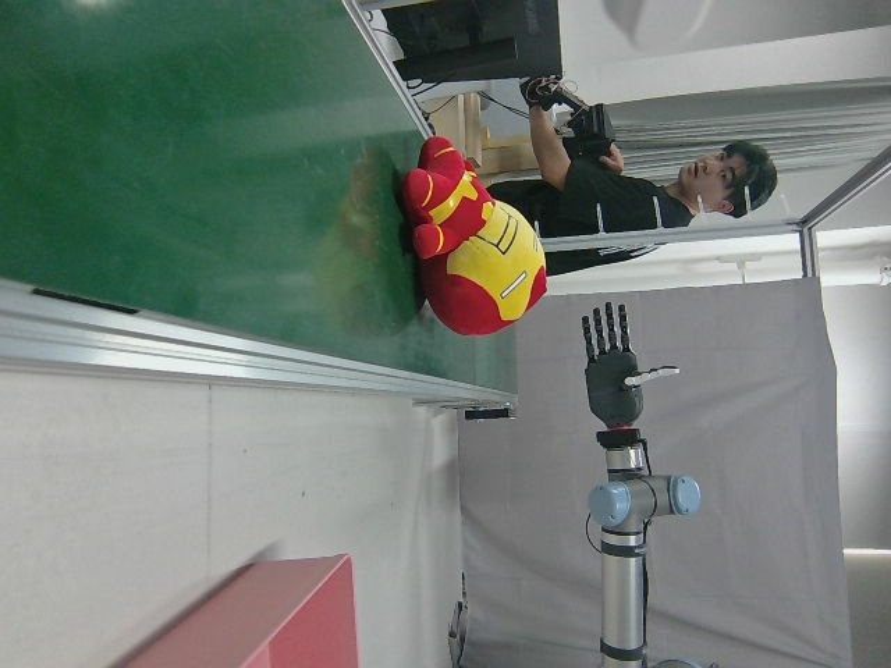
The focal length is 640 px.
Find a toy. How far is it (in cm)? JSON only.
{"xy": [481, 253], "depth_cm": 58.4}
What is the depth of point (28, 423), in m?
0.411
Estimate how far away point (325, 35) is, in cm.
40.4
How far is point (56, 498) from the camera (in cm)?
42.9
